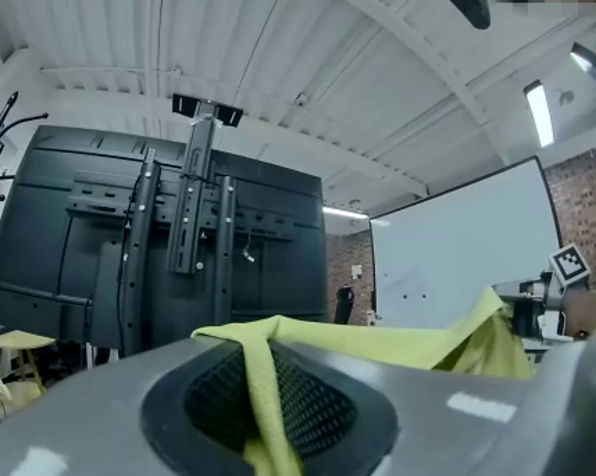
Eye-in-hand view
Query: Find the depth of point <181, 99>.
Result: The camera is 56.9cm from point <181, 99>.
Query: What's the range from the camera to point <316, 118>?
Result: It's 212.3cm away.
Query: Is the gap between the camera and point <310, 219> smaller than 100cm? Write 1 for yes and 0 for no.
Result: 1
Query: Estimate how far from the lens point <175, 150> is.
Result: I'd say 60.7cm.
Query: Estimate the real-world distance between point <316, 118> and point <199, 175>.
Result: Straight line: 200.5cm.
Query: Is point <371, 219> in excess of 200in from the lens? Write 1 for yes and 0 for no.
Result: 0
